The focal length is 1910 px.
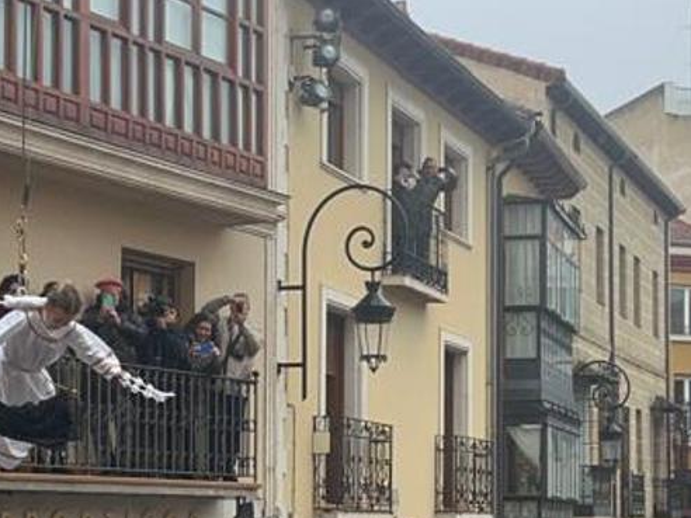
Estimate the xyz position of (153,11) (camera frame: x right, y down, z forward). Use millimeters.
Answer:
(-1733, -2230, 17350)

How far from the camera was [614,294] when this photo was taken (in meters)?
37.3

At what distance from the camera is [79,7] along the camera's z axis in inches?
636

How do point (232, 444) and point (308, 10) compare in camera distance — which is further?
point (308, 10)

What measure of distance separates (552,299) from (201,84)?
11683mm

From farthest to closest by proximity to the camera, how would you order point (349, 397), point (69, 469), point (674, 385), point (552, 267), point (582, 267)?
point (674, 385) > point (582, 267) > point (552, 267) > point (349, 397) > point (69, 469)

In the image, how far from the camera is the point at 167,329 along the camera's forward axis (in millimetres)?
16923

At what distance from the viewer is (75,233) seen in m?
16.8

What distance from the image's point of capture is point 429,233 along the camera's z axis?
2429 centimetres

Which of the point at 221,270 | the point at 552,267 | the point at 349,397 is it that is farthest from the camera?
the point at 552,267

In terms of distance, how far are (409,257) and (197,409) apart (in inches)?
251

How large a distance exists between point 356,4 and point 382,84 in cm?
171

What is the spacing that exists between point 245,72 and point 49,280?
3.48 metres

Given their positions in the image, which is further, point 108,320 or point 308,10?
point 308,10

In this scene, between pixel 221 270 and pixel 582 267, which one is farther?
pixel 582 267

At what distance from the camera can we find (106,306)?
51.6 feet

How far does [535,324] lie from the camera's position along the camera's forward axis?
91.1ft

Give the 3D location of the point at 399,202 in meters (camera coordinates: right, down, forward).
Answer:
(0.61, -0.64, 22.09)

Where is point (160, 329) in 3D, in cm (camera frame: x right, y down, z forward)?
(-163, 62, 1684)

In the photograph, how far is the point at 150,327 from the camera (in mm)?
16864

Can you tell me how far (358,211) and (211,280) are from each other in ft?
13.0

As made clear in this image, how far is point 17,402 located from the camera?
11.3 m

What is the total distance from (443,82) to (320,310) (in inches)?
199
